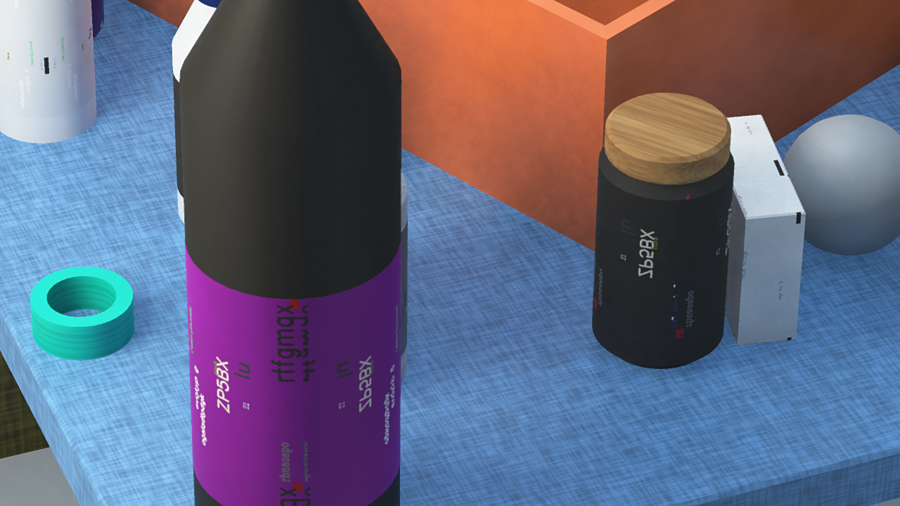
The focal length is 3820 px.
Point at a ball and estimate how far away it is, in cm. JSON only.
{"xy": [848, 183], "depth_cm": 177.1}
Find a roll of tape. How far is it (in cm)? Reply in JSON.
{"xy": [82, 330], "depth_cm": 173.2}
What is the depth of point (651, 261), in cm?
169.9
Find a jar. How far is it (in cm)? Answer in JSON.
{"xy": [662, 230], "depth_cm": 168.9}
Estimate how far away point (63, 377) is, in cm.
173.1
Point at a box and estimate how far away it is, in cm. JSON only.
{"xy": [762, 239], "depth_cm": 172.2}
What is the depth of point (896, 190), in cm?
177.7
